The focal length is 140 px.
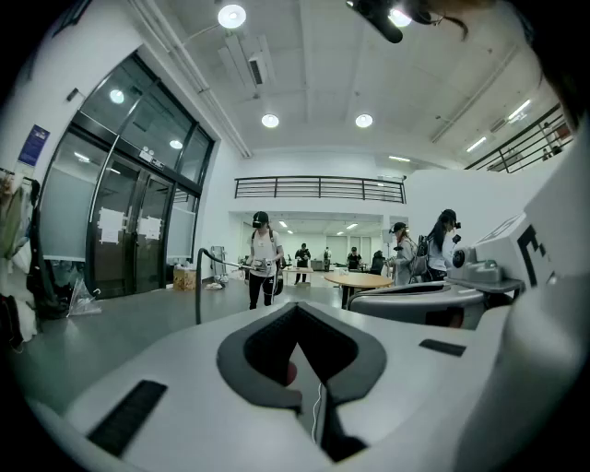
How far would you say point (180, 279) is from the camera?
252.0cm

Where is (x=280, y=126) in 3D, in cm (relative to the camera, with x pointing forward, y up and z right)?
(413.3, 376.0, -46.9)

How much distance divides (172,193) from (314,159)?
438.0cm

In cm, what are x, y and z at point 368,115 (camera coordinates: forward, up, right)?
(281.0, 321.4, 200.0)

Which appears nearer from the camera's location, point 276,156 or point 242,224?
point 276,156

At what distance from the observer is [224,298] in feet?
8.384

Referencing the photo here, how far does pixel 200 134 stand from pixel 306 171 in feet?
11.538

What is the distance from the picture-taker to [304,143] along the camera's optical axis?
4.221 m

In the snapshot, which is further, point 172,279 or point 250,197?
point 250,197

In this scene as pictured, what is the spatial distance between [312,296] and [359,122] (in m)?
4.908

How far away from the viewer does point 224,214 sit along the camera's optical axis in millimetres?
4225

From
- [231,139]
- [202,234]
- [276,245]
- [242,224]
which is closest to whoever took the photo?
[276,245]

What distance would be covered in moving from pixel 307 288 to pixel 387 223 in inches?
125.73

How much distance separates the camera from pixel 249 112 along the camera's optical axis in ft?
11.368

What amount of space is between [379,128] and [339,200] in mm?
3160

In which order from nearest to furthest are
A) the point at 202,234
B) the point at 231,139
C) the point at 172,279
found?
the point at 172,279, the point at 202,234, the point at 231,139

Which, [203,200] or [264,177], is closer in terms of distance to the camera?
[203,200]

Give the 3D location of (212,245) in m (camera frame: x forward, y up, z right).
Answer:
(3.689, -0.327, -2.363)

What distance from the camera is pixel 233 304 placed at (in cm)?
231.5

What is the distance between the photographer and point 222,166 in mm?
3845

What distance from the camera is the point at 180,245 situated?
2.872m

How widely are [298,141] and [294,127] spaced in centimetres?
58.4

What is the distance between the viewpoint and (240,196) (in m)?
4.601
